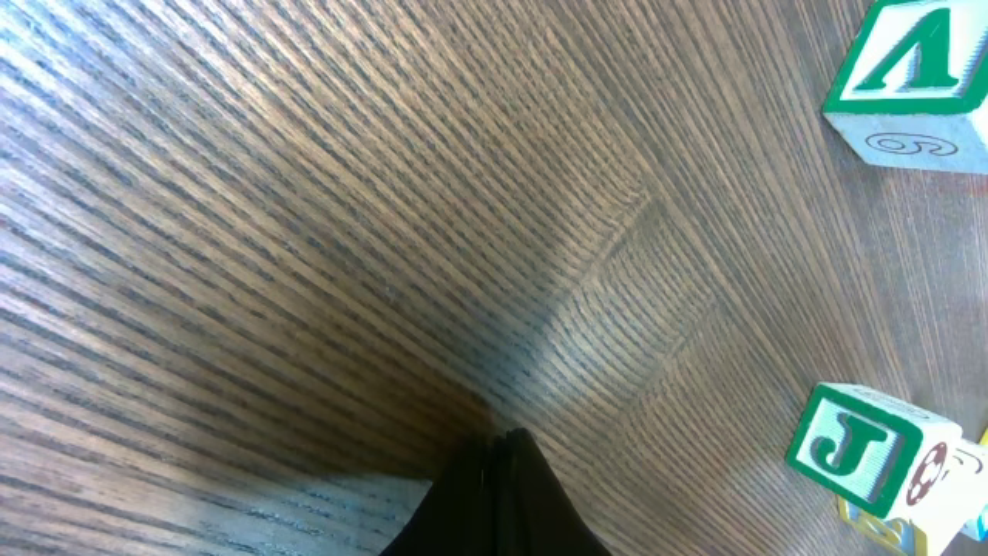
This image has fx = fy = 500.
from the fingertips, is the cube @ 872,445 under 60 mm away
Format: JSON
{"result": false}
